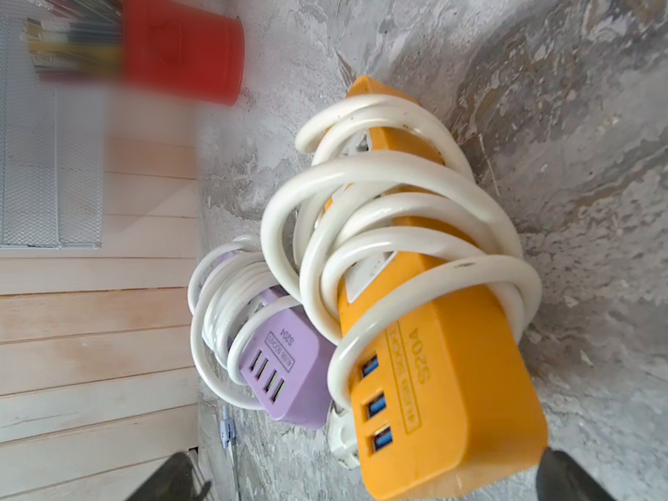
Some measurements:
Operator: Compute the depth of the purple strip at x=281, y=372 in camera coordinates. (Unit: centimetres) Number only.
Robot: 23.7
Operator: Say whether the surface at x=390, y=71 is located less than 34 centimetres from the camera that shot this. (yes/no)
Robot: Yes
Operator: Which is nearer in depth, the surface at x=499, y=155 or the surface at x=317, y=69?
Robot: surface at x=499, y=155
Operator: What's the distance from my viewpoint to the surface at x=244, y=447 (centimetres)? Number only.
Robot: 47.2
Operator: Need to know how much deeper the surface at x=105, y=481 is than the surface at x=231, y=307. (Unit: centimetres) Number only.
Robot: 43.1
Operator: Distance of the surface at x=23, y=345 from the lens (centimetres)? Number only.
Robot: 65.7
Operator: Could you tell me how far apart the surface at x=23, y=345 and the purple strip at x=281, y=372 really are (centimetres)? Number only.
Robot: 60.6
